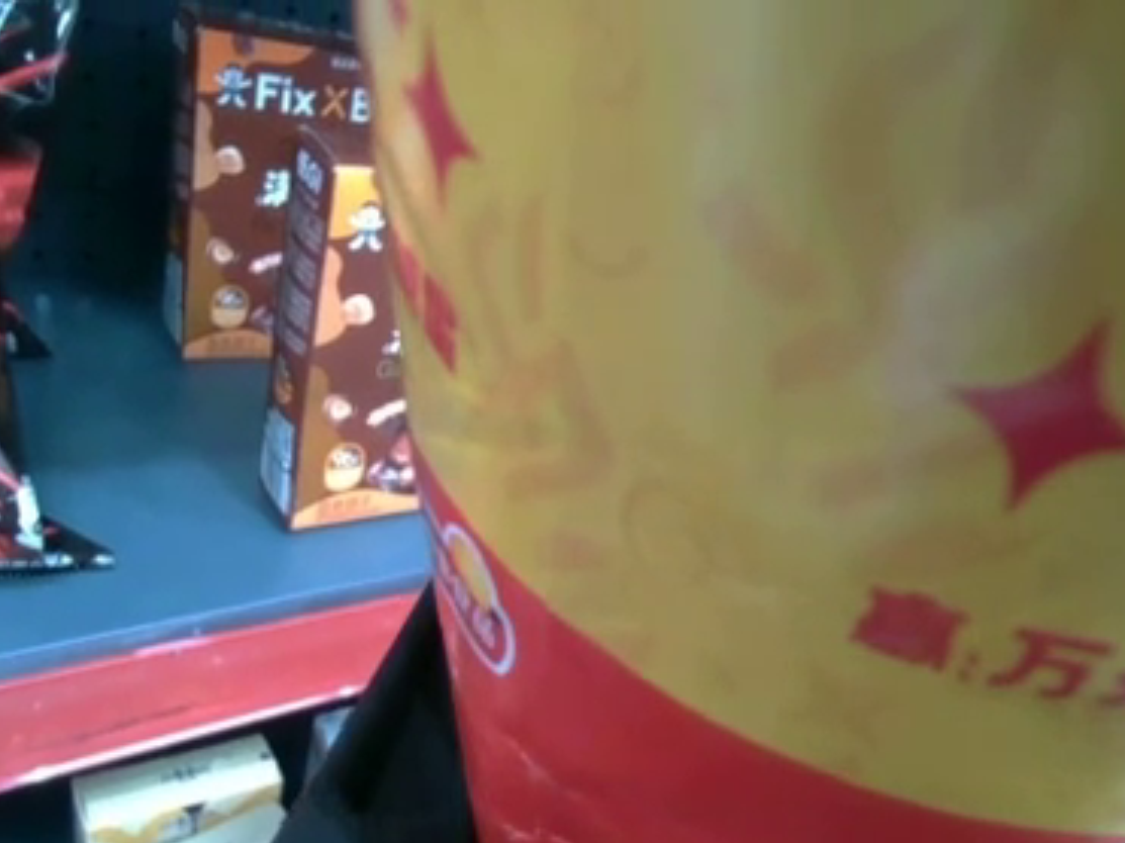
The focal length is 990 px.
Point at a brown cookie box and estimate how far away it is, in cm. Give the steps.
Position in the image: (338, 459)
Opposite edges: (302, 138), (342, 518)
Span in pixels = sqrt((342 - 302)^2 + (518 - 138)^2) = 382 px
Actual span: about 18.0 cm
Depth = focal length * actual span / span in pixels = 990 * 18.0 / 382 = 46.6 cm
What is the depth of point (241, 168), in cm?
52.1
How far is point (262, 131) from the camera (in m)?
0.516
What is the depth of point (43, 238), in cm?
57.0
